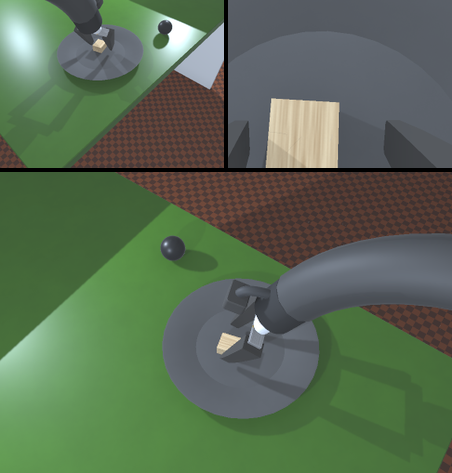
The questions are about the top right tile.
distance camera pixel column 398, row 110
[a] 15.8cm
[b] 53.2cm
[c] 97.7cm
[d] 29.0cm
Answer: a
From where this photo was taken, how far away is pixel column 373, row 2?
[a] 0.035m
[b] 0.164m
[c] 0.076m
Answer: b
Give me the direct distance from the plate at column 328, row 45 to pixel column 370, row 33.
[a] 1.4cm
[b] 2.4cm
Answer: b
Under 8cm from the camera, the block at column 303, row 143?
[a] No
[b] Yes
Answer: a
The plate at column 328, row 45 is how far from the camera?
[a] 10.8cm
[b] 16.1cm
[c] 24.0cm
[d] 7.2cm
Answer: b
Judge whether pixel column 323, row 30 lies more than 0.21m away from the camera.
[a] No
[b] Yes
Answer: a
